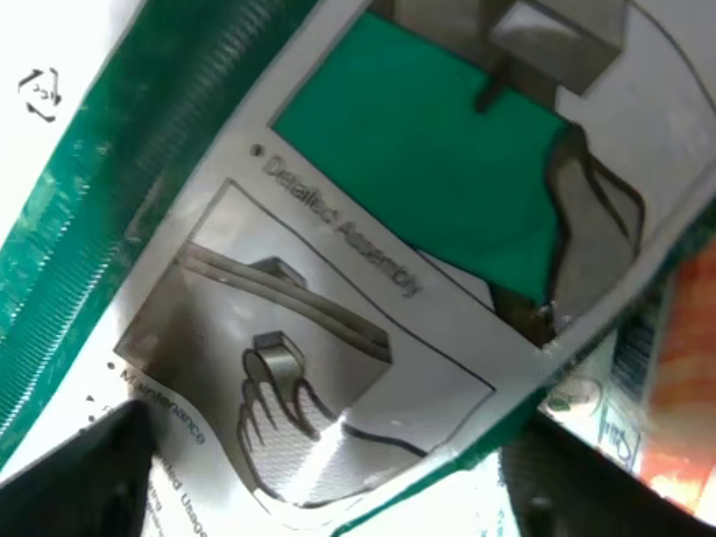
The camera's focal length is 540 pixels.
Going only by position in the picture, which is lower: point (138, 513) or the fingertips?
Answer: point (138, 513)
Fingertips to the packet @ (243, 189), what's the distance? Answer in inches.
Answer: around 1.8 in
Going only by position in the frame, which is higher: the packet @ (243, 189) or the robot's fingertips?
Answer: the packet @ (243, 189)
